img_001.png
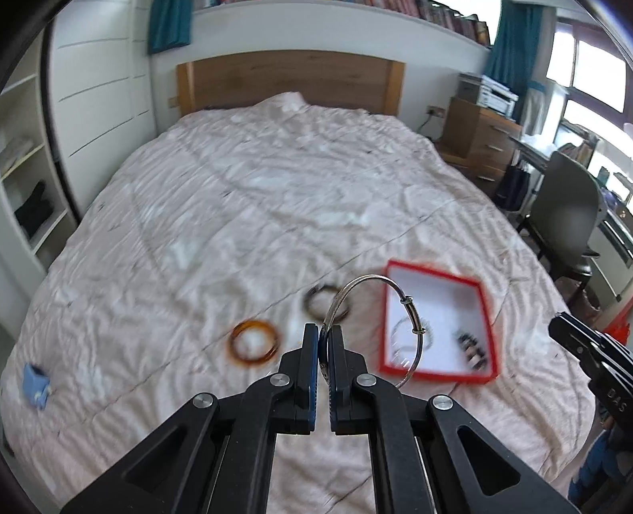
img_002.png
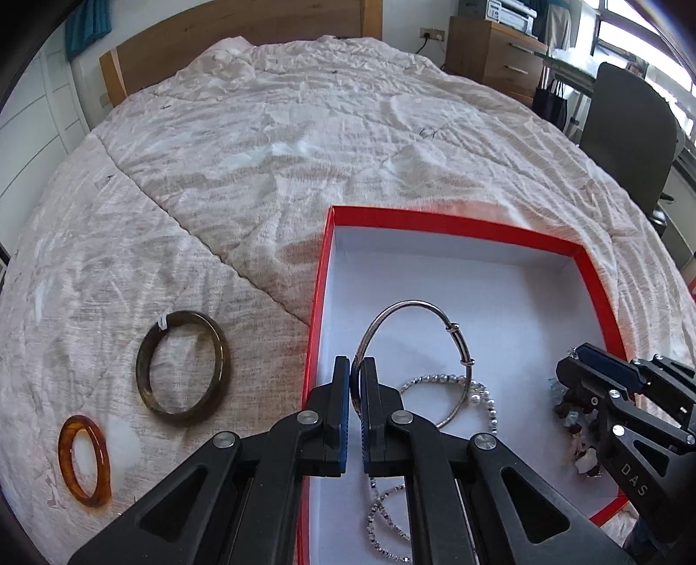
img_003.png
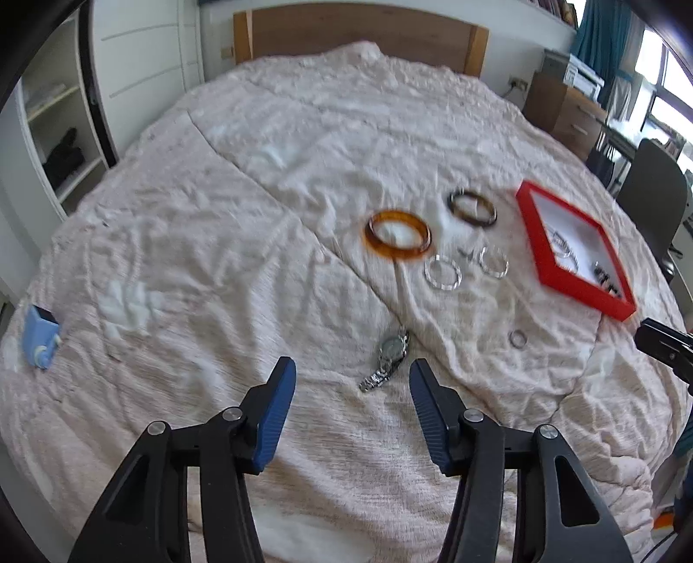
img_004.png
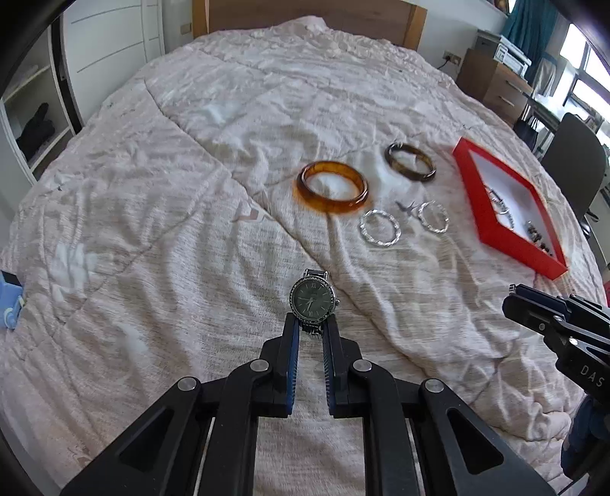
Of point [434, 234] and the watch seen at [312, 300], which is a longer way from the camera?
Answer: point [434, 234]
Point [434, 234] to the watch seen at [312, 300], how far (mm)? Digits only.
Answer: 172
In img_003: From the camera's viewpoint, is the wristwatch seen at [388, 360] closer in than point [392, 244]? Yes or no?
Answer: Yes
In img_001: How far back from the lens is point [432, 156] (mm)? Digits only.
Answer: 1008
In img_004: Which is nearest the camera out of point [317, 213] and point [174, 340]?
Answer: point [174, 340]
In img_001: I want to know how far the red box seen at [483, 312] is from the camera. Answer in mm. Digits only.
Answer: 378
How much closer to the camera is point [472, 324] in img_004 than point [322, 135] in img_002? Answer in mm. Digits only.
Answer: 119
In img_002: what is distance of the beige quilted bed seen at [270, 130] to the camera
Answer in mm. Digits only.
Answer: 309
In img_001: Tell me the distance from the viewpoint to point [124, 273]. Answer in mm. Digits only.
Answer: 420
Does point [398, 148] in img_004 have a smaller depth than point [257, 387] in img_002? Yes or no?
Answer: No
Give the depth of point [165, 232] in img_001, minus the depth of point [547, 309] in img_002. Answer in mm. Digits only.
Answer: 351
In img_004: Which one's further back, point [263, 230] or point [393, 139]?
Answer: point [393, 139]
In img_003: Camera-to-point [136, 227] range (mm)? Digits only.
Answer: 270
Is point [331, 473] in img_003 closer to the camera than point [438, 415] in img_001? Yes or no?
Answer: No
